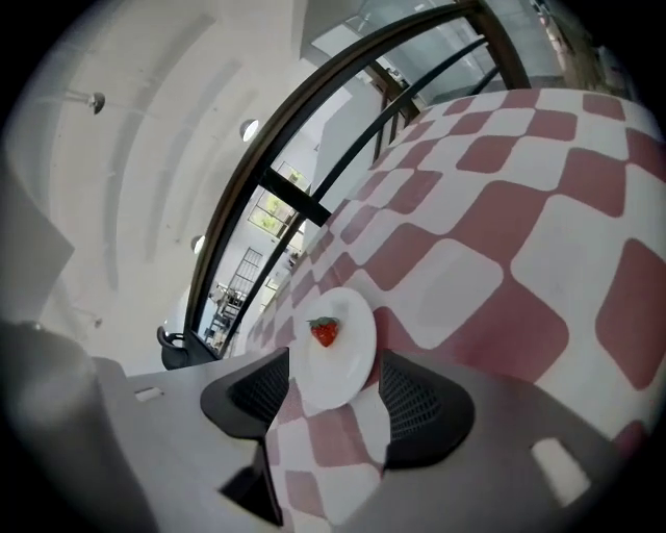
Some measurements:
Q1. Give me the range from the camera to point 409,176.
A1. It's 22.0 centimetres away.

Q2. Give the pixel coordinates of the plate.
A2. 335,359

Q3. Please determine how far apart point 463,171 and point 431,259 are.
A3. They're about 12.7 centimetres apart.

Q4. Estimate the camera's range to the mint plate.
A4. This image doesn't seem to have a mint plate in it.

